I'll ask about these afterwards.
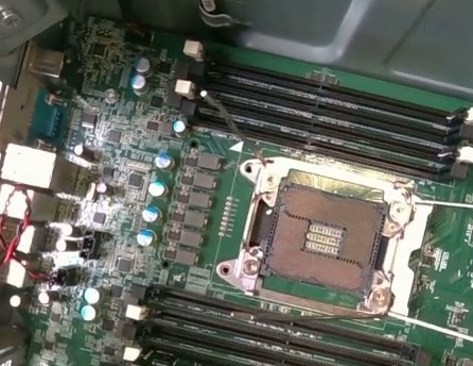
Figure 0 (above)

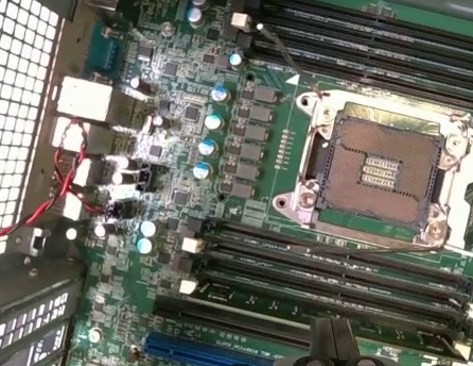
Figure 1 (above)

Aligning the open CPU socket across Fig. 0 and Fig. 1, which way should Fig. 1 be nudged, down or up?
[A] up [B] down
[B]

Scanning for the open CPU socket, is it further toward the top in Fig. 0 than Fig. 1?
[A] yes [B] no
[B]

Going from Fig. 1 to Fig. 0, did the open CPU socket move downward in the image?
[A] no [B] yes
[B]

